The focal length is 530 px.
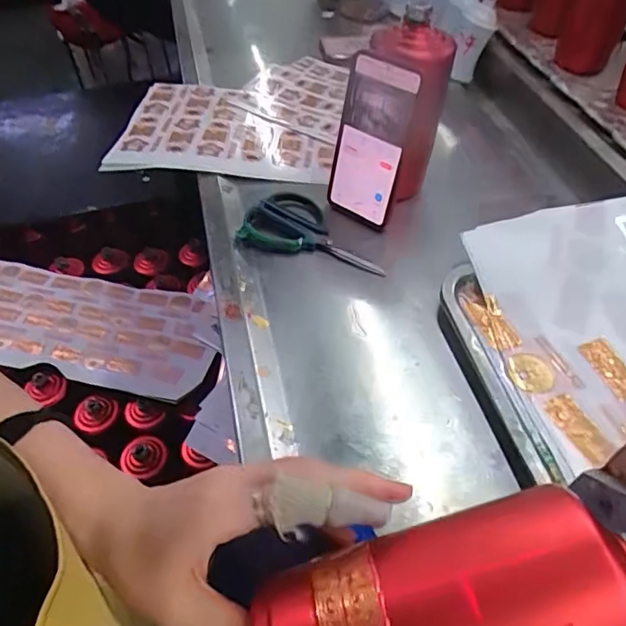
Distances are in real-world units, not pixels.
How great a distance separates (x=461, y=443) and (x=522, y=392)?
0.239 ft

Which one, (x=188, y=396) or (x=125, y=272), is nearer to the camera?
(x=188, y=396)

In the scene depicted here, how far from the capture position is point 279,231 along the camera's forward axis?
1.880 ft

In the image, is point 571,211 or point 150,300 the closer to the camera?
point 571,211

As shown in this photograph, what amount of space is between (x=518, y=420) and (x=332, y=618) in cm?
24.9

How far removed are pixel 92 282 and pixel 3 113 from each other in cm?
70.6

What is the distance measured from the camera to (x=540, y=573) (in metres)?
0.240

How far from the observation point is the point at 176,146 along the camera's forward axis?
666mm

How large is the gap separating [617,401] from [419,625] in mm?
303

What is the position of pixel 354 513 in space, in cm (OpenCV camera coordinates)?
(2.1, 10.0, 26.7)

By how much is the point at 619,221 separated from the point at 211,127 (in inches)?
19.58

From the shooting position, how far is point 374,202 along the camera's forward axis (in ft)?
1.879

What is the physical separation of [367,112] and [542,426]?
33.7cm

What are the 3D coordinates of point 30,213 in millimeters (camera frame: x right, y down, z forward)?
(-701, -246, 1324)

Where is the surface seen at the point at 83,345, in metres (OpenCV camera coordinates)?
(-0.421, 0.060, 0.983)

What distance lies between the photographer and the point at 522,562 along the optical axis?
0.244m

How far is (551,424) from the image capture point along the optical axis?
1.406 ft

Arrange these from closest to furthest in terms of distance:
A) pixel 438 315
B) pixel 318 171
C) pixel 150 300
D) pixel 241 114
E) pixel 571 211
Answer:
pixel 438 315 → pixel 571 211 → pixel 318 171 → pixel 241 114 → pixel 150 300

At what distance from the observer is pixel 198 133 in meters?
0.690

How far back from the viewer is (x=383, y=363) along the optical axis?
1.543 feet

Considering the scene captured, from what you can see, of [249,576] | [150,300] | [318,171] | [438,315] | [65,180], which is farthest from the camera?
[65,180]

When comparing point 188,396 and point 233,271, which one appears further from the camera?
point 188,396

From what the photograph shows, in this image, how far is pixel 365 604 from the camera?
239 mm
